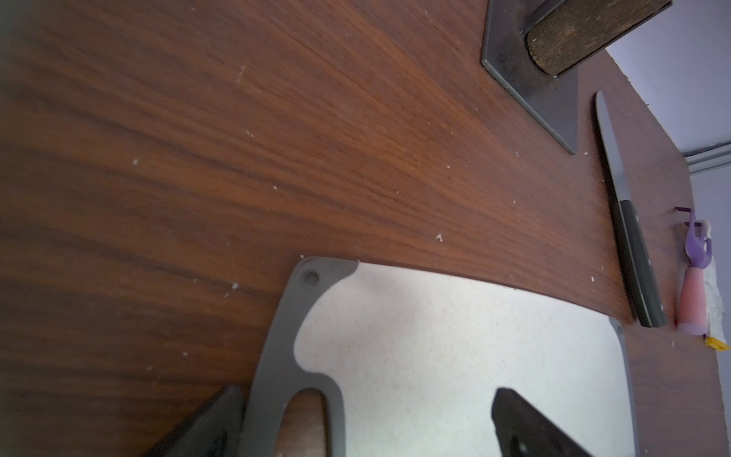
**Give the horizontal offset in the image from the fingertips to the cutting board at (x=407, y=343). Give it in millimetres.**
right 22 mm

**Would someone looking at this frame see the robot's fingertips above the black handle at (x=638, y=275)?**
no

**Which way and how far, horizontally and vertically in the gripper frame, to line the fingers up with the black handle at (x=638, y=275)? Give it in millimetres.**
right 287 mm and down 60 mm

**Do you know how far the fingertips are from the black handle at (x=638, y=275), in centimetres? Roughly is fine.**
34 cm

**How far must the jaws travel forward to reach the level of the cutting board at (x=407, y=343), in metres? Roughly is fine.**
0.03 m

